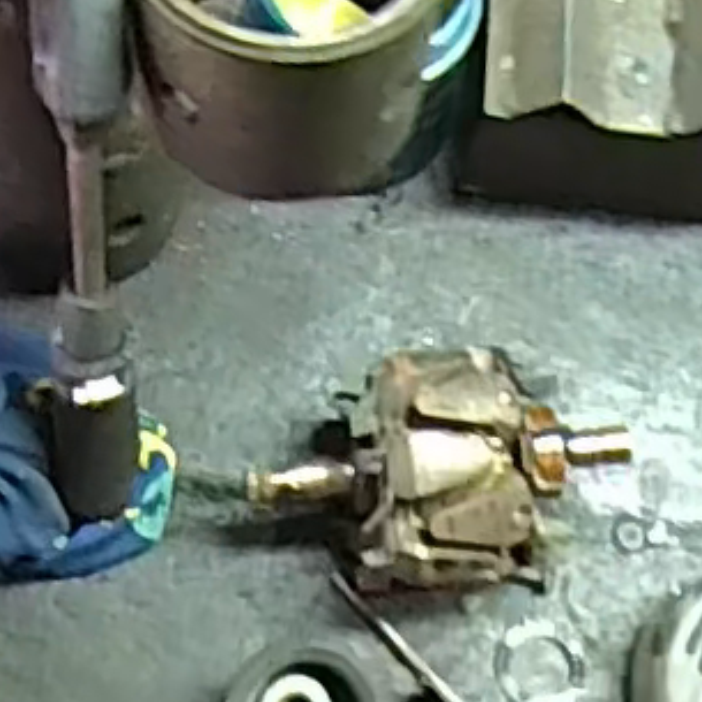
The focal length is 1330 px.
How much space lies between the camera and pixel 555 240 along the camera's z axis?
1.899 feet

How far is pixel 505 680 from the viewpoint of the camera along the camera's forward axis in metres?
0.51

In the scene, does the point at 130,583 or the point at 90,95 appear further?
the point at 130,583

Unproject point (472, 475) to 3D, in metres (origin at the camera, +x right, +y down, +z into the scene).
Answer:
(0.042, 0.042, 0.456)

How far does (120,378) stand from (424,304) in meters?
0.16

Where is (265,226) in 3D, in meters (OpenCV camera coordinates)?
(-0.037, -0.054, 0.571)

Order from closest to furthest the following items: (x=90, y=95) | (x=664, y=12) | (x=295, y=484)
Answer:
1. (x=90, y=95)
2. (x=295, y=484)
3. (x=664, y=12)

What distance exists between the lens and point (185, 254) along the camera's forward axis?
0.56 m

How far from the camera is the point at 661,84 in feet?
1.72

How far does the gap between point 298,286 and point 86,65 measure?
0.707 feet

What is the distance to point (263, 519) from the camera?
0.53 m

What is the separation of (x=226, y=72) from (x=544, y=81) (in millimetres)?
194

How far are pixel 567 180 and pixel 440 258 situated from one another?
0.07 meters

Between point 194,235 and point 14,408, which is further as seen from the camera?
point 194,235

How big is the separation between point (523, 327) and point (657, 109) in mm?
106

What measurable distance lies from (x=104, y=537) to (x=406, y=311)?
15.6 cm

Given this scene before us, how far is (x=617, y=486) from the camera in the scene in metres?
0.54

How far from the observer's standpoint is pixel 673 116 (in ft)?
1.70

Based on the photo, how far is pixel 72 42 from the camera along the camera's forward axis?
1.158 feet

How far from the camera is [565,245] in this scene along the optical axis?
22.77 inches

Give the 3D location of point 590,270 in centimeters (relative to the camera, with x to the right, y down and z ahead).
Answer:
(10.3, -3.5, 57.4)

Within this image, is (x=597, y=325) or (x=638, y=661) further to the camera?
(x=597, y=325)

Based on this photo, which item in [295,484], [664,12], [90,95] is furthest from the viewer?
[664,12]
